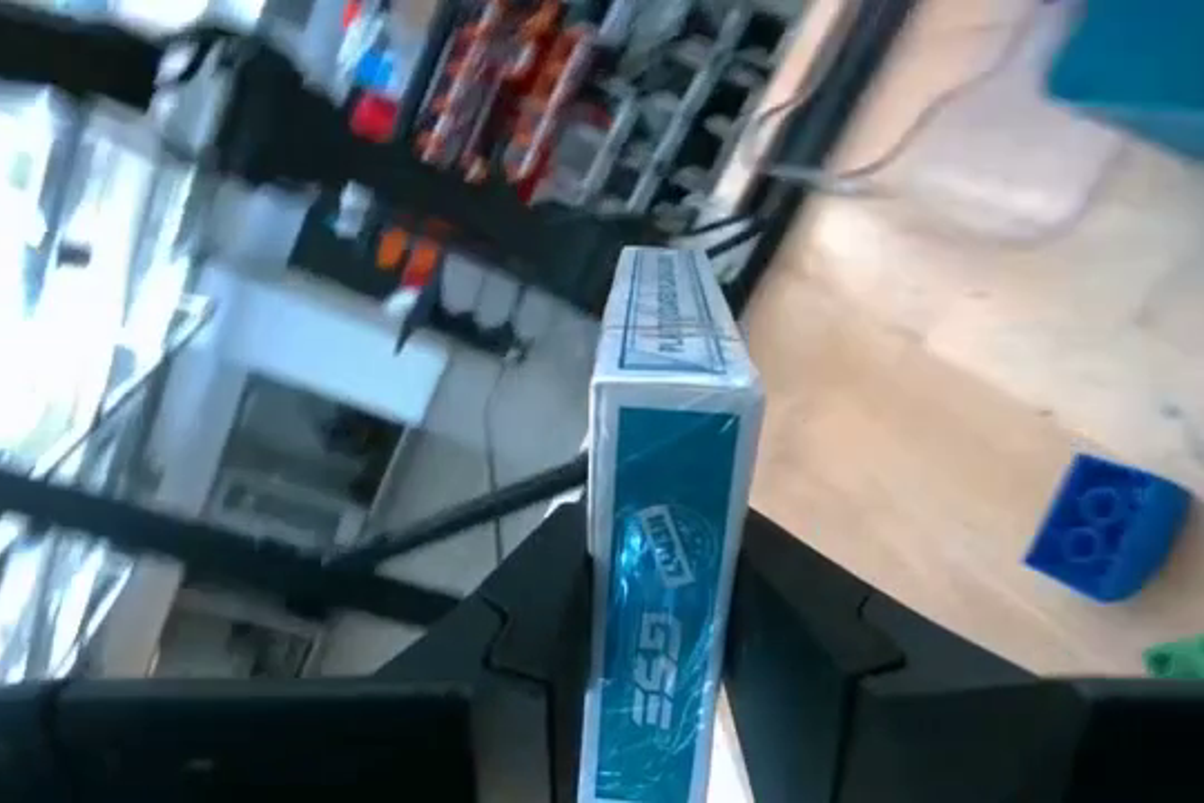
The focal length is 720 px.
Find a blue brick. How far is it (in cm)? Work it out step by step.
Location: (1113, 520)
Edges: (1079, 589), (1138, 471)
Size in the image = √((1138 - 1079)² + (589 - 471)²) = 132 px
True size ≈ 4.6 cm
Distance from the camera = focal length · true size / size in the image = 720 · 4.6 / 132 = 25.1 cm
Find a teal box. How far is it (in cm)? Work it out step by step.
Location: (676, 391)
Edges: (592, 524), (741, 528)
Size in the image = √((741 - 592)² + (528 - 524)²) = 149 px
True size ≈ 1.7 cm
Distance from the camera = focal length · true size / size in the image = 720 · 1.7 / 149 = 8.2 cm
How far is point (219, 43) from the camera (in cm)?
44.2
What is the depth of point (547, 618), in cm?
6.7
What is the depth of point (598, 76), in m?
2.06
